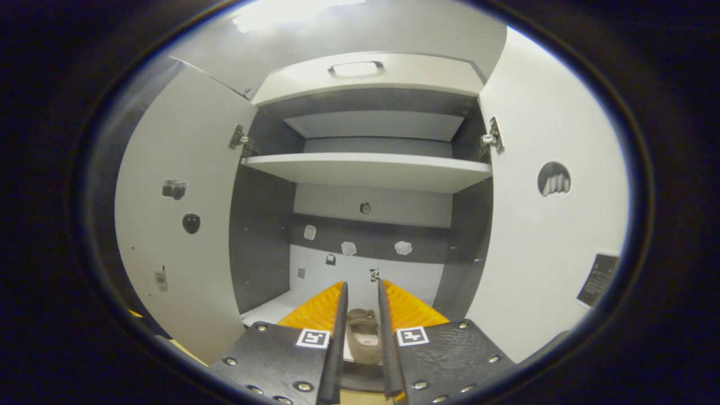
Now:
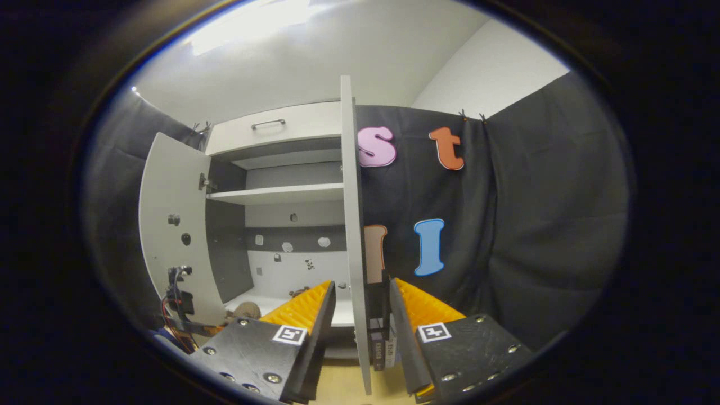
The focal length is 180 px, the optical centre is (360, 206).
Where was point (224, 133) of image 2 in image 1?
[284, 78]
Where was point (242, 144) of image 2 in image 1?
[311, 87]
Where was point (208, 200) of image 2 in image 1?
[242, 167]
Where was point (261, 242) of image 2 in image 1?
[312, 235]
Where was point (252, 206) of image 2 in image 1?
[307, 185]
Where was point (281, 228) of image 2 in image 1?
[344, 221]
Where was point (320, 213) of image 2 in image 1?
[406, 208]
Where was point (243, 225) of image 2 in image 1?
[290, 210]
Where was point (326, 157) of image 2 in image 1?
[427, 130]
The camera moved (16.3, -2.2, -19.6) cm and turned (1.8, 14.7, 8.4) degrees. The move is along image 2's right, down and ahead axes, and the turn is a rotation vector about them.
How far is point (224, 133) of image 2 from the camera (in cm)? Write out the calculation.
Match in image 1: (284, 78)
Lens distortion: too large to triangulate
Depth ~ 45.0 cm
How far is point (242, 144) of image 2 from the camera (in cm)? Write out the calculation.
Match in image 1: (311, 87)
Lens distortion: too large to triangulate
Depth ~ 44.9 cm
